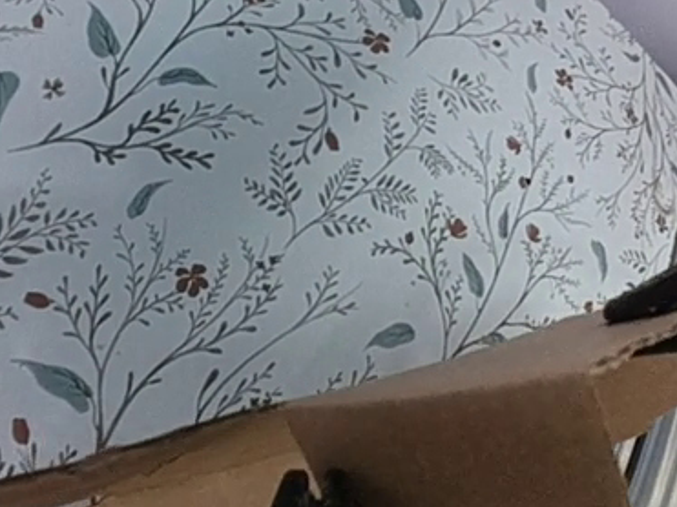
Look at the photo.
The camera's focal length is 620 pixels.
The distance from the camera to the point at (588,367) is 6.9 cm.
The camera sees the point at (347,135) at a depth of 30.7 cm.
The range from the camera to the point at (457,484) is 8.2 cm.
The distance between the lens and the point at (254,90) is 29.0 cm.
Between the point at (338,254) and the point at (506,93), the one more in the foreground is the point at (338,254).
